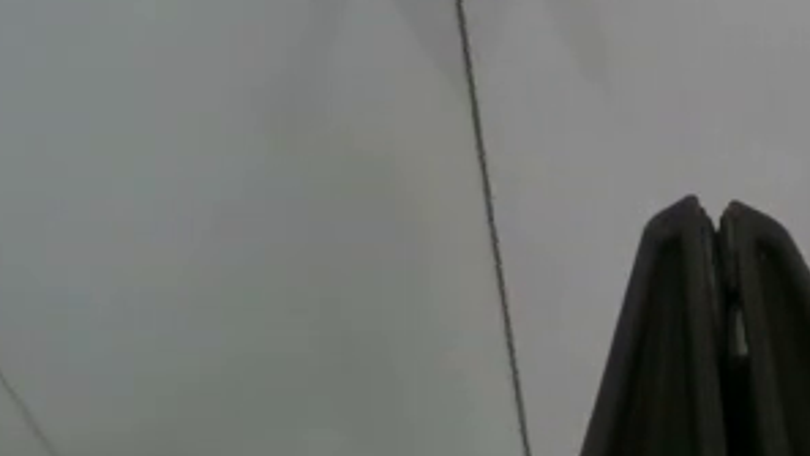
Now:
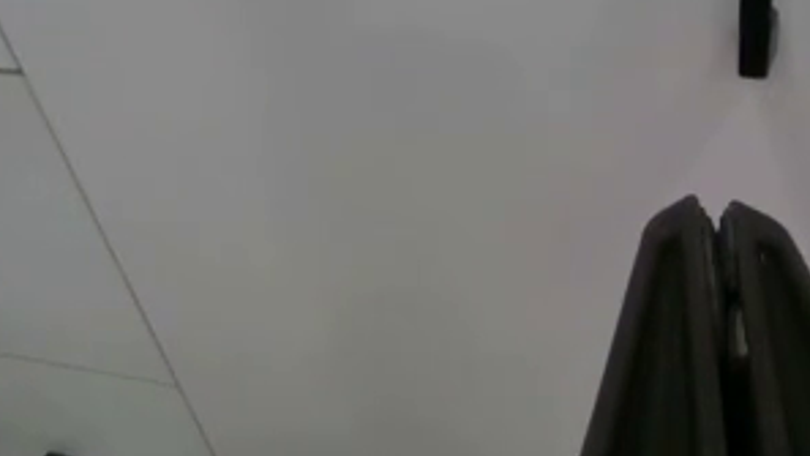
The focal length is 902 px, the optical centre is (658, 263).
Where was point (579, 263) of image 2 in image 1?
[269, 129]
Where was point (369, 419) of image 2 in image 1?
[130, 308]
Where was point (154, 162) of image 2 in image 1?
out of view
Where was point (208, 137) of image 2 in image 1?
out of view
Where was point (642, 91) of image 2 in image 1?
out of view
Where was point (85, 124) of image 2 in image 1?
out of view
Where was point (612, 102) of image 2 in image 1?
out of view
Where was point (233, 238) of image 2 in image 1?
out of view
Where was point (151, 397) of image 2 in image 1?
out of view
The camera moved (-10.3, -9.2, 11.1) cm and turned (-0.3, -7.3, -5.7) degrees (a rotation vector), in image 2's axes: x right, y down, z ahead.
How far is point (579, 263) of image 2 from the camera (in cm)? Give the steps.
In image 1: (269, 129)
Lens distortion: small
With the camera's turn undone = (269, 129) rotated by (0.3, 7.3, 5.7) degrees = (413, 99)
Parallax in x = 413 - 579 = -166 px
Pixels from centre = 413 - 658 = -245 px
Depth = (focal length · move right - pixels from centre · move ahead) / parallax = (902 · (-10.3) - (-245) · 11.1) / (-166) = (-9290.6 - (-2719.5)) / (-166) = -6571.1 / (-166) = 39.6 cm
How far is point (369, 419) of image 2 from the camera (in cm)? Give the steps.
In image 1: (130, 308)
Lens distortion: small
With the camera's turn undone = (130, 308) rotated by (0.3, 7.3, 5.7) degrees = (273, 257)
Parallax in y = 257 - 419 = -162 px
Pixels from centre = 257 - 263 = -6 px
Depth = (focal length · move down - pixels from centre · move ahead) / parallax = (902 · (-9.2) - (-6) · 11.1) / (-162) = (-8298.4 - (-66.6)) / (-162) = -8231.8 / (-162) = 50.8 cm
